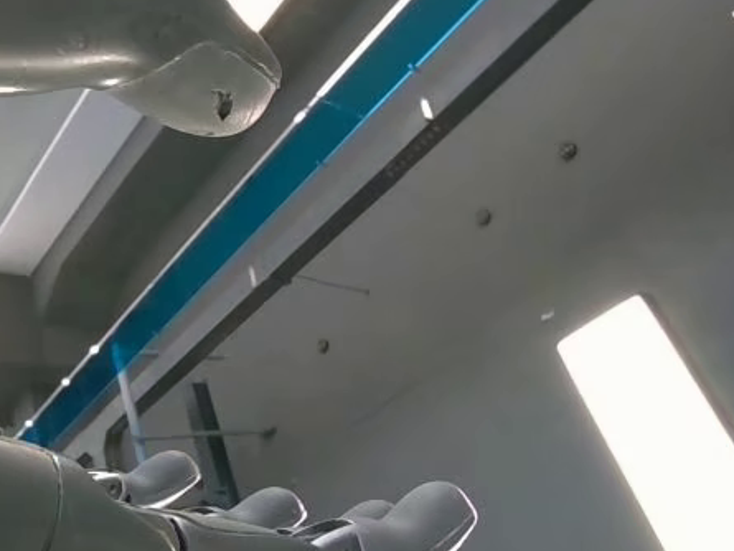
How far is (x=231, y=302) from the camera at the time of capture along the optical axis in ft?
6.157

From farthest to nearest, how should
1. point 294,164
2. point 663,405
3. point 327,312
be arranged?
point 327,312 > point 294,164 > point 663,405

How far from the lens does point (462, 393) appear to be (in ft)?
6.158

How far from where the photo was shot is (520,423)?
1.783 m

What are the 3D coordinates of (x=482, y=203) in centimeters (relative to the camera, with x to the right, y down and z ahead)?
(29.5, -18.6, 192.8)

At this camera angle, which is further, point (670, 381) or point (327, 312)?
point (327, 312)

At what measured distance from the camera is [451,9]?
145.0 cm

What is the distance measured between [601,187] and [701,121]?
0.243 metres

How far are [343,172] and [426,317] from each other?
47.3 cm

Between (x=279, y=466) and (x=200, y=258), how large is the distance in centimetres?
83.6

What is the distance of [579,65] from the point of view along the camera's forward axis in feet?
6.016

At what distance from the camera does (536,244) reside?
6.027 feet

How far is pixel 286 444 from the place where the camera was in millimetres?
2159

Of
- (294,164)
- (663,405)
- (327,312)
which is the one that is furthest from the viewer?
(327,312)

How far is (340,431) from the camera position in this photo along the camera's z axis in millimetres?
2064

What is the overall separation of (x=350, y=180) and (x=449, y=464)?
0.776m

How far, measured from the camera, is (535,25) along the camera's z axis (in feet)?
5.264

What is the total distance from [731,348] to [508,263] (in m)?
0.529

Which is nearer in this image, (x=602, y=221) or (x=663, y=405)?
(x=663, y=405)

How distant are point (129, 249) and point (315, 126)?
3.483ft

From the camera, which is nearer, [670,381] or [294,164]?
[670,381]

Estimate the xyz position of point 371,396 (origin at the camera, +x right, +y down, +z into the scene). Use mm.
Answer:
(9, 345, 2020)

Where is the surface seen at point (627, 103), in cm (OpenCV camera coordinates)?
(59.9, -40.0, 176.4)
